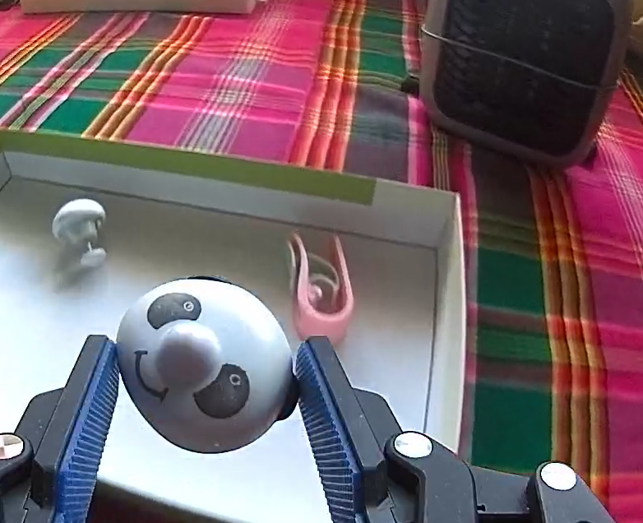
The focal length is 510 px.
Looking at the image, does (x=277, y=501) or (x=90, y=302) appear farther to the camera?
(x=90, y=302)

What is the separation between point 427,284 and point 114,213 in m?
0.155

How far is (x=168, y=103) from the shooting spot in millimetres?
304

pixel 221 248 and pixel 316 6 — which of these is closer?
pixel 221 248

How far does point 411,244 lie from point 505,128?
102 mm

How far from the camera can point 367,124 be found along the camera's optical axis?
0.997ft

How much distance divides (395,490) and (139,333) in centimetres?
6.7

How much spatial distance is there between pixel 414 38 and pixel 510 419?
32.7cm

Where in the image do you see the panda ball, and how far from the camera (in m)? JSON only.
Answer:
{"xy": [202, 378], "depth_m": 0.106}

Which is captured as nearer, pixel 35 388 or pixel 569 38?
pixel 35 388

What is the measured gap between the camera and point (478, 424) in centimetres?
18.7

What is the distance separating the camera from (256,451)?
17.1cm

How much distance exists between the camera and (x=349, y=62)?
0.357 metres

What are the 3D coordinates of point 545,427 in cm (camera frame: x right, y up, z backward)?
(9.5, -6.7, -18.7)

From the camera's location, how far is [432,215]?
224mm

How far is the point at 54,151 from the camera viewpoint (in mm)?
229

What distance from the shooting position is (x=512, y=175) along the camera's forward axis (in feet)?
0.934

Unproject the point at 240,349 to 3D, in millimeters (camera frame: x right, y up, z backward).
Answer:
(-18, -20, -111)
